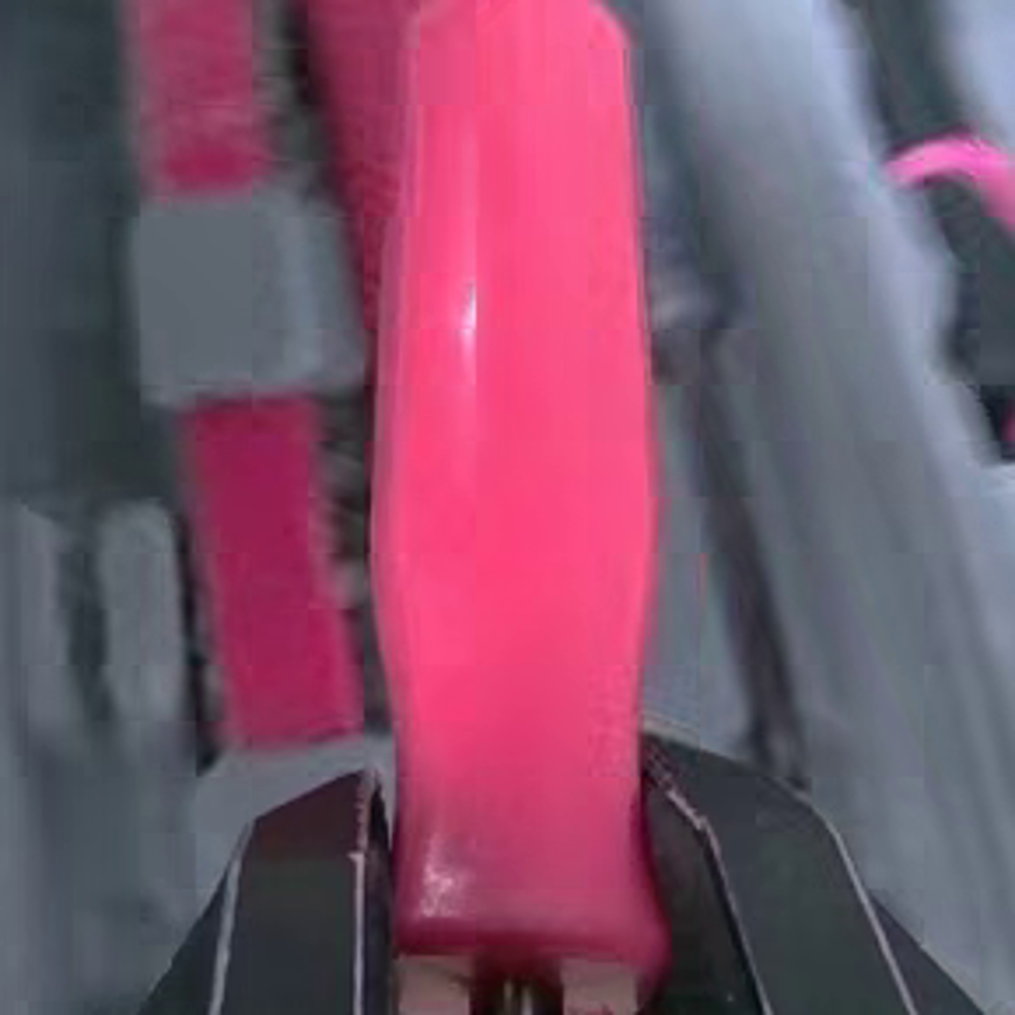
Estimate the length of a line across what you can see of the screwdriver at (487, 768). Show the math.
Physical size ≈ 1.6 cm
Edge pixels: (398, 770), (639, 765)
Apparent size = √((639 - 398)² + (770 - 765)²) = 241 px
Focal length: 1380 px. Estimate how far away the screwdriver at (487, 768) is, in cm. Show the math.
Depth = focal length × physical size / apparent size = 1380 × 1.6 / 241 = 9.2 cm
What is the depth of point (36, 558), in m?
0.174
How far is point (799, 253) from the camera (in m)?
0.174
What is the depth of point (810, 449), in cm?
16.6
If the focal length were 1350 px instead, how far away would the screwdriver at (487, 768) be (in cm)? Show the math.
Depth = focal length × physical size / apparent size = 1350 × 1.6 / 241 = 9.0 cm
